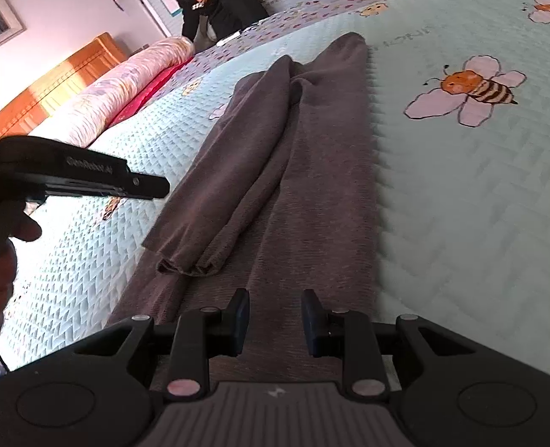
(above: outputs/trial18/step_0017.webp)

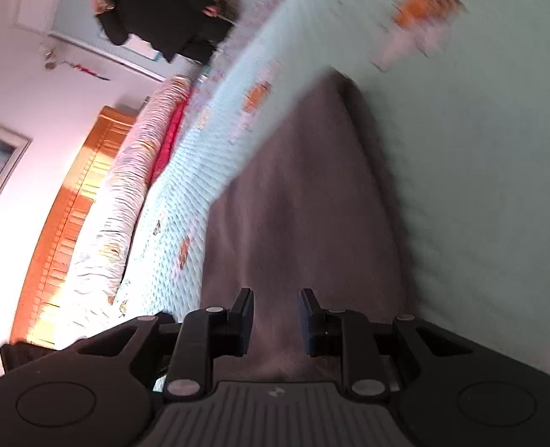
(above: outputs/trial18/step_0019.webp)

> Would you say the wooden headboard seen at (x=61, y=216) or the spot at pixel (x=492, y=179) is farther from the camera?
the wooden headboard seen at (x=61, y=216)
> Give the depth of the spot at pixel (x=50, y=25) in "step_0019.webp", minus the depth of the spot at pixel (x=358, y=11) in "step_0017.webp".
48.9 in
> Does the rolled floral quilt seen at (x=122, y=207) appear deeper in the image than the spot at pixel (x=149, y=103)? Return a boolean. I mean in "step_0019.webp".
false
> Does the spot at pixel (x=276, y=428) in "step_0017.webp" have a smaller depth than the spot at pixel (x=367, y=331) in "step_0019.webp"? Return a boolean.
true
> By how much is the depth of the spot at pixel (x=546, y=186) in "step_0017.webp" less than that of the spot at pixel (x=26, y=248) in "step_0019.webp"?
46.7 in
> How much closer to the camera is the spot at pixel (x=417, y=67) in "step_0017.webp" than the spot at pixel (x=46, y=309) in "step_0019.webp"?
33.2 in
